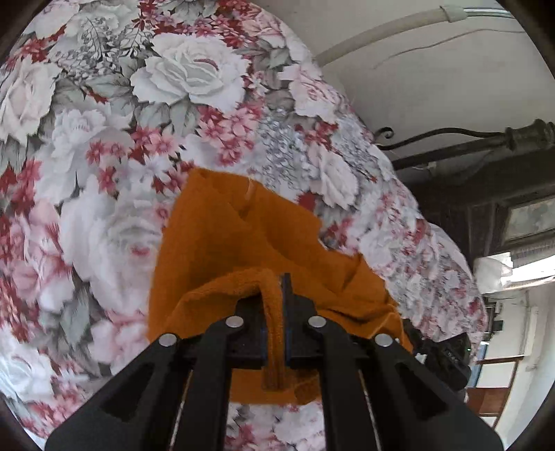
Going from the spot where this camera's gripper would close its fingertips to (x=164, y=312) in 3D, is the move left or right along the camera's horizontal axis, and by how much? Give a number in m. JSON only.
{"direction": "left", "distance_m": 0.072}

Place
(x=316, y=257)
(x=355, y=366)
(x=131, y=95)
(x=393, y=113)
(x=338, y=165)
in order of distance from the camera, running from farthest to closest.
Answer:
(x=393, y=113) → (x=338, y=165) → (x=316, y=257) → (x=131, y=95) → (x=355, y=366)

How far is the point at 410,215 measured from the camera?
351 mm

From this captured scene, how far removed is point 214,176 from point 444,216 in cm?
85.1

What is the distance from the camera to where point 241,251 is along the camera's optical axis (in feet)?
0.48

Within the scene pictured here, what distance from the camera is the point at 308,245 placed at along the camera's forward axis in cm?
20.0

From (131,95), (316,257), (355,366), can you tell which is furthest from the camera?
(316,257)

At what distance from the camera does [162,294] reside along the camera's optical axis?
0.396 feet

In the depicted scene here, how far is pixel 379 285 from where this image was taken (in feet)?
0.90

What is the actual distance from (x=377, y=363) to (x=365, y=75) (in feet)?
2.37

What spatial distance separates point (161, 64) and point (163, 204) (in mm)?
119

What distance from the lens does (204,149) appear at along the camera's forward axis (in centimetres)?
15.4

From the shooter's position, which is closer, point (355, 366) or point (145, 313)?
point (355, 366)

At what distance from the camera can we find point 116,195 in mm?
109

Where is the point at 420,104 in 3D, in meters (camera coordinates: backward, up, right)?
(-0.504, 0.418, 0.497)

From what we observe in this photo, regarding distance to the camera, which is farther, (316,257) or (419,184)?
(419,184)

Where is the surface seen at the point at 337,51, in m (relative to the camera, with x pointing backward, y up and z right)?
(-0.335, 0.391, 0.140)

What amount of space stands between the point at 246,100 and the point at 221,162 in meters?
0.06

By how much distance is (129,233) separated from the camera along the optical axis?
0.12m

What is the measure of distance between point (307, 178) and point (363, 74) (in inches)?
22.25

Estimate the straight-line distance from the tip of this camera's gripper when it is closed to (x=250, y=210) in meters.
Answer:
0.06

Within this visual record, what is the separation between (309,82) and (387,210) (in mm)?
223

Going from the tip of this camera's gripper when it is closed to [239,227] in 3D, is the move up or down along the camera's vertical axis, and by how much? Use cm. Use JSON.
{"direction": "up", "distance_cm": 3.5}

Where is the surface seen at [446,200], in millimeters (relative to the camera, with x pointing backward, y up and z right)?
(-588, 101, 634)

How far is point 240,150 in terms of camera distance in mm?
169

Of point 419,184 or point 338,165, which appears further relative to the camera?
point 419,184

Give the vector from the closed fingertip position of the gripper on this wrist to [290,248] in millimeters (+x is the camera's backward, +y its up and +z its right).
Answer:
(-58, 17, 15)
